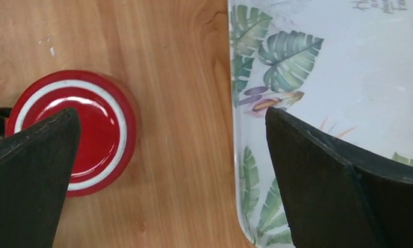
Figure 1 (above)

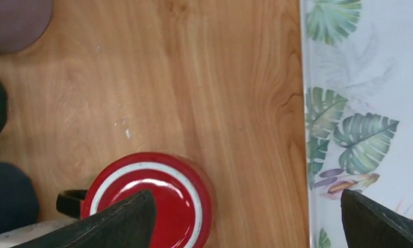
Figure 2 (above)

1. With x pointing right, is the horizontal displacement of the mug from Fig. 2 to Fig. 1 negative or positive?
negative
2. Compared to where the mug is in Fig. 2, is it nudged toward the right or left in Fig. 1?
left
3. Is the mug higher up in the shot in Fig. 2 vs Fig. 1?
no
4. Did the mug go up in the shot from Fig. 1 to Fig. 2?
no
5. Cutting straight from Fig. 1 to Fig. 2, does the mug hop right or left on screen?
right
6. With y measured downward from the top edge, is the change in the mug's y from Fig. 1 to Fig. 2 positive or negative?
positive
